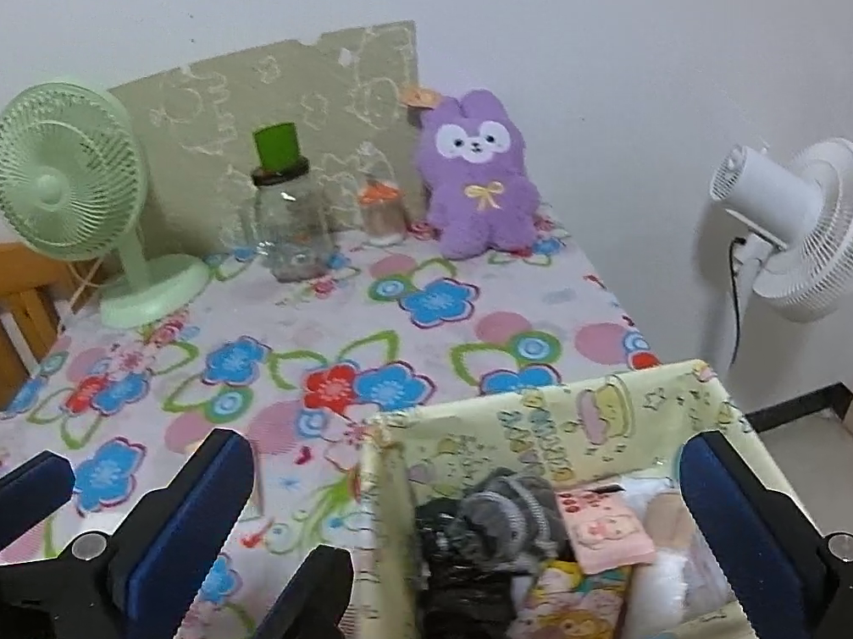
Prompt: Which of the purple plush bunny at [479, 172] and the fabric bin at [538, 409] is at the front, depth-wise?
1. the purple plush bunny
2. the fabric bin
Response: 2. the fabric bin

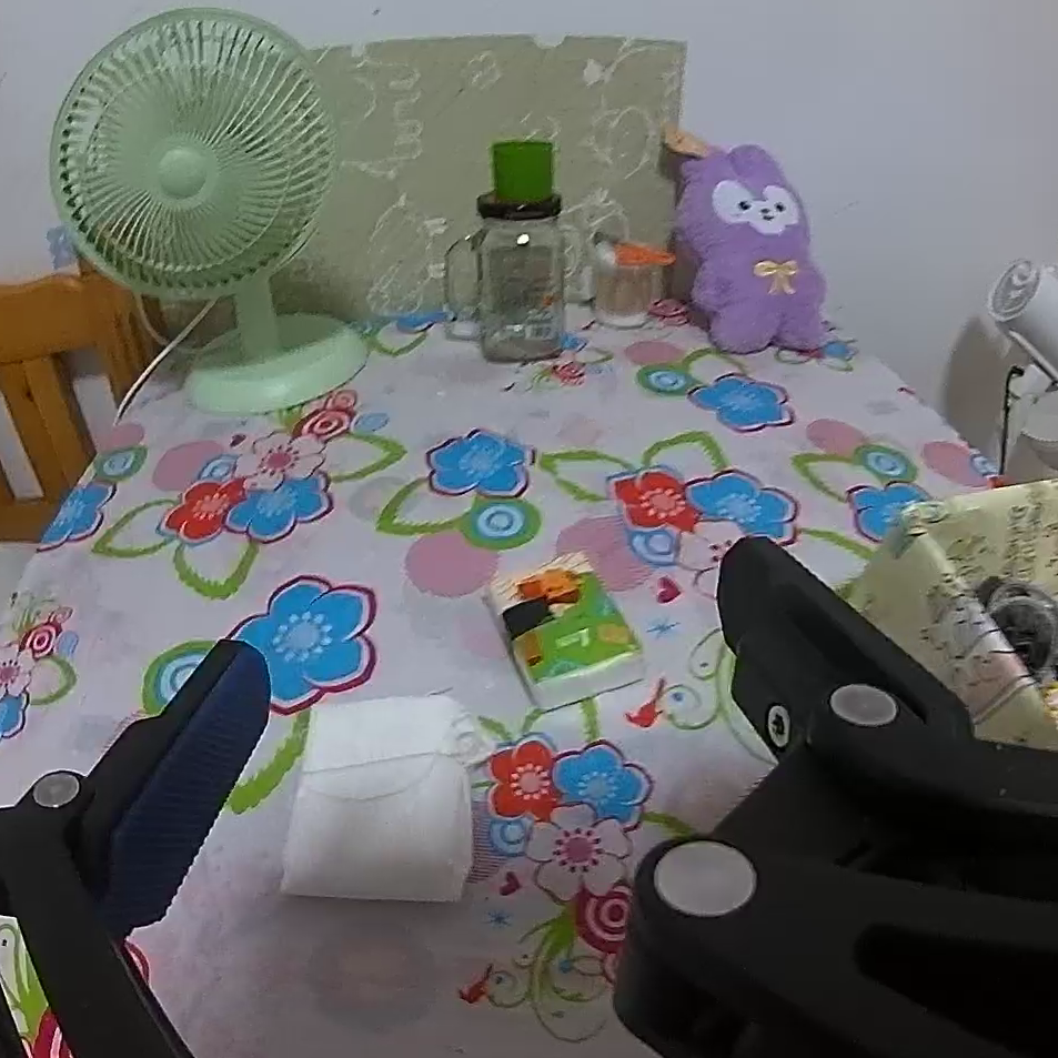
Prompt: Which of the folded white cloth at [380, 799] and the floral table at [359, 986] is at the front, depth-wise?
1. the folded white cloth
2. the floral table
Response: 2. the floral table

